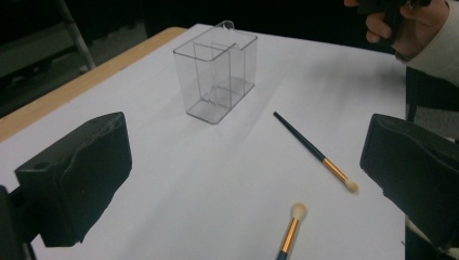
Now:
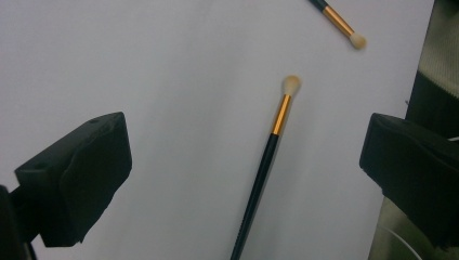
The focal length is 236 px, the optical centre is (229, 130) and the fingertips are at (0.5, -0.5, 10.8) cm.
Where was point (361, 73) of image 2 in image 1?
[357, 210]
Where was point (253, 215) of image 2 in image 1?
out of view
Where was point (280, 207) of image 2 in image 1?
out of view
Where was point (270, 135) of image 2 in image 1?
[279, 252]
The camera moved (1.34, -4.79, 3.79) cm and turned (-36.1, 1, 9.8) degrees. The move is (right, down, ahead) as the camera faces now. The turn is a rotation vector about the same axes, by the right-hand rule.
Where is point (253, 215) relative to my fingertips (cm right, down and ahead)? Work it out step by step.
Same point in image 1: out of view, so can't triangulate
Depth by eye ≈ 19.1 cm
Right of the camera = (x - centre x) · depth / focal length = (253 - 229) · 19.1 / 236 = 1.9 cm
Down from the camera = (y - centre y) · depth / focal length = (215 - 130) · 19.1 / 236 = 6.9 cm
Offset = (right, down, depth) - fingertips = (1.9, 6.9, 19.1) - (0.5, -0.5, 10.8) = (1.4, 7.4, 8.3) cm
Is that point where the fingertips would close? no
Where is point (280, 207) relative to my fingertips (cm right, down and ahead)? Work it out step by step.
Same point in image 1: out of view, so can't triangulate
Depth by eye ≈ 19.1 cm
Right of the camera = (x - centre x) · depth / focal length = (280 - 229) · 19.1 / 236 = 4.1 cm
Down from the camera = (y - centre y) · depth / focal length = (207 - 130) · 19.1 / 236 = 6.2 cm
Offset = (right, down, depth) - fingertips = (4.1, 6.2, 19.1) - (0.5, -0.5, 10.8) = (3.6, 6.7, 8.3) cm
Is that point where the fingertips would close? no
